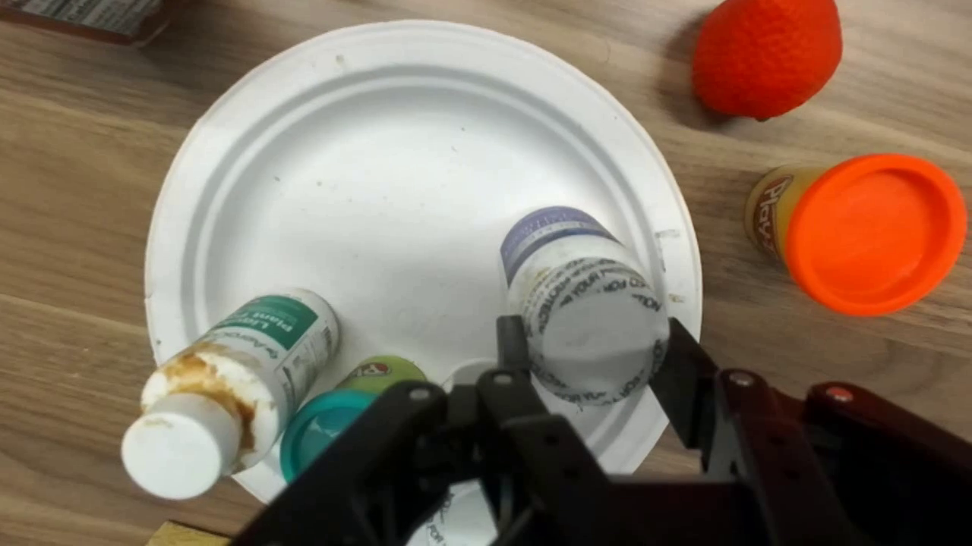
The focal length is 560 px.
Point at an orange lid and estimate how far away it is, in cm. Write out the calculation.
Position in the image: (873, 234)
Endpoints: (818, 176), (932, 290)
Size in pixels = √((932 - 818)² + (290 - 176)²) = 161 px
Real size ≈ 5.3 cm
Distance from the camera = focal length · real size / size in pixels = 560 · 5.3 / 161 = 18.4 cm
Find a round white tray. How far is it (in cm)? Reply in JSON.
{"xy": [380, 174], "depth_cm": 22.4}
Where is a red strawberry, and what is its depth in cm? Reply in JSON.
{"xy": [768, 58], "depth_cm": 17.2}
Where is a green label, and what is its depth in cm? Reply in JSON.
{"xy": [272, 320], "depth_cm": 20.1}
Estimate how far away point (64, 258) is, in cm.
23.6
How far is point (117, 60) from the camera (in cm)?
21.4
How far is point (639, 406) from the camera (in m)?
0.229
